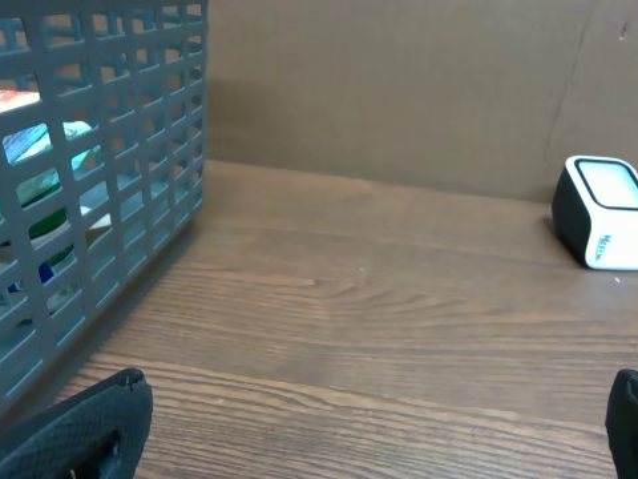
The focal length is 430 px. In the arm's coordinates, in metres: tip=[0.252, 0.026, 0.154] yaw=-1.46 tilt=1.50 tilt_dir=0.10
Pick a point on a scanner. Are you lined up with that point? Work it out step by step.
Scanner: pixel (610, 214)
Going straight down, the gripper lands: below the image
Error right in the image ≈ 0.262 m
Error up in the image ≈ 0.338 m
Image right, in the arm's axes = (cos(yaw), sin(yaw)) = (cos(-1.46), sin(-1.46)) = (0.111, -0.994)
Image up, in the arm's axes = (-sin(yaw), cos(yaw)) = (0.994, 0.111)
Move = error right · image right + error up · image up = 0.262 · (0.111, -0.994) + 0.338 · (0.994, 0.111) = (0.365, -0.223) m
Target = tip + move = (0.252, 0.026) + (0.365, -0.223) = (0.617, -0.197) m
Length of the move = √(0.365² + (-0.223)²) = 0.428 m
Lined up (within 0.02 m)? 0.428 ≥ 0.02, so no
